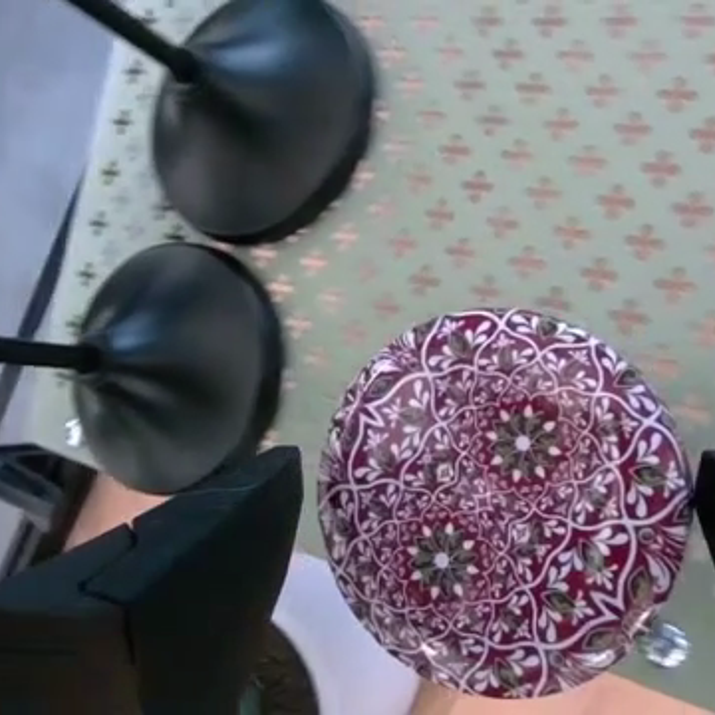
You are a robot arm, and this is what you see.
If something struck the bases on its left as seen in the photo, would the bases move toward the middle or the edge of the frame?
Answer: the middle
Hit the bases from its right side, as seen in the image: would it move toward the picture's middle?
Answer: no
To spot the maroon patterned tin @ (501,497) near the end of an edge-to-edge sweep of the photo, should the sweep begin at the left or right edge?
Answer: left
